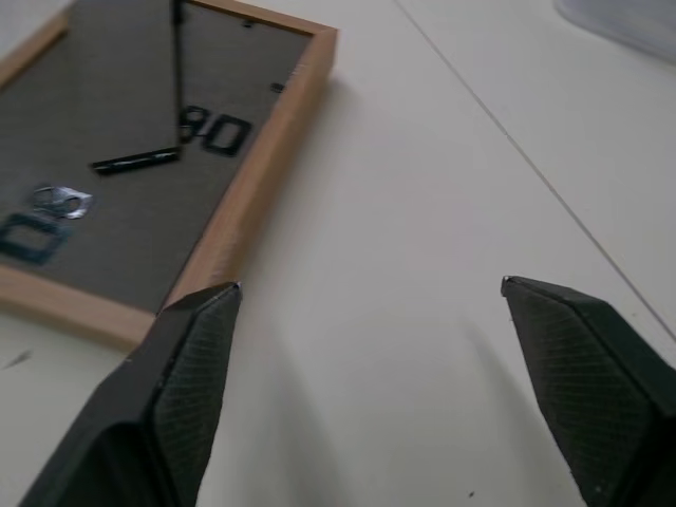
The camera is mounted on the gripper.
The distance from the camera to point x=287, y=482 is 11.7 centimetres.
Relative to the camera, point x=55, y=173 is deeper than point x=560, y=375 by 6.6 centimetres.
From where the picture was taken, point x=430, y=73 is about 23.2 centimetres away.
